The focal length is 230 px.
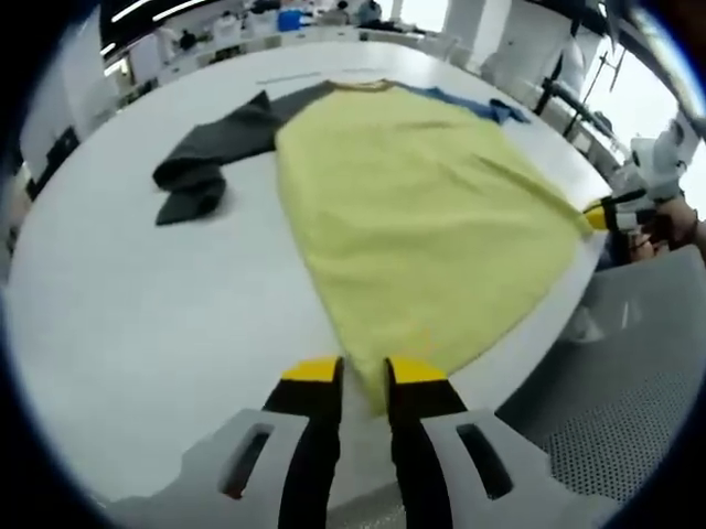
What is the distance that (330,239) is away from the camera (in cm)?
16.3

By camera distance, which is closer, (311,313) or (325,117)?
(311,313)

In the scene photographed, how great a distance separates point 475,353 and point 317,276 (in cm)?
11.5

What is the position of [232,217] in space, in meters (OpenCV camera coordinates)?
(-0.107, -0.037, 0.171)

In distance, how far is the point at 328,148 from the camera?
22.0cm

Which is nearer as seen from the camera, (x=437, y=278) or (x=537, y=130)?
(x=437, y=278)

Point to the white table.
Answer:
(132, 331)

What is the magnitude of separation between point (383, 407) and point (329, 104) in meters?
0.354

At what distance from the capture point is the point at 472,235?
0.176 metres

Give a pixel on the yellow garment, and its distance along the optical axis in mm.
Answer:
(419, 220), 178 mm

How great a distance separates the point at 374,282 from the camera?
14.9cm

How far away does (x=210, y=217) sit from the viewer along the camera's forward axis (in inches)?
6.70

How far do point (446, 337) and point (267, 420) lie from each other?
0.367 feet

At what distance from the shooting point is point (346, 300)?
0.142 m

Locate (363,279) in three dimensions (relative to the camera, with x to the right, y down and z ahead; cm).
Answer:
(0.1, 1.1, 15.0)

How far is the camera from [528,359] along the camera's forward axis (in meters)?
0.127

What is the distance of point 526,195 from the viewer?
217 mm

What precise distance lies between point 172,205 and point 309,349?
7.80 inches

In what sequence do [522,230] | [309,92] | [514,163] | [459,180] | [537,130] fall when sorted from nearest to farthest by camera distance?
[522,230] < [459,180] < [514,163] < [309,92] < [537,130]
